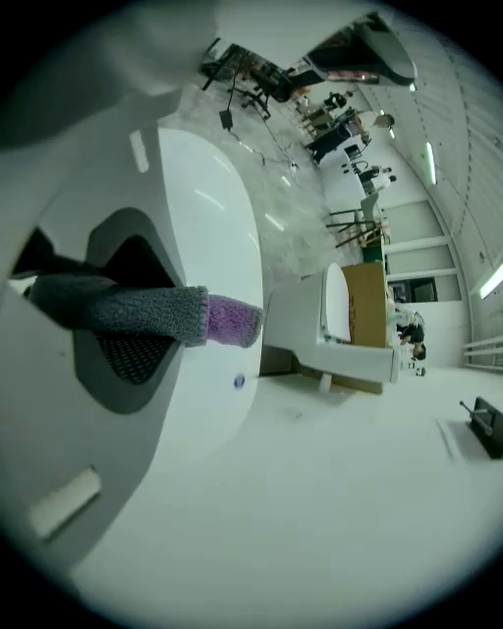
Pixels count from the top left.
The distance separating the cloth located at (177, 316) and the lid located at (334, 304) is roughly 78.2 cm.
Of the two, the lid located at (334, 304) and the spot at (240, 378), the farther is the lid located at (334, 304).
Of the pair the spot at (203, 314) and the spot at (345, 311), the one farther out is the spot at (345, 311).
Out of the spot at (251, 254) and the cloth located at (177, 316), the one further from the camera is the spot at (251, 254).
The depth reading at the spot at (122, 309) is 7.2 cm.
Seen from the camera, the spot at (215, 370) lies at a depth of 18.2 cm.
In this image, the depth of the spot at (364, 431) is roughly 31.4 cm.
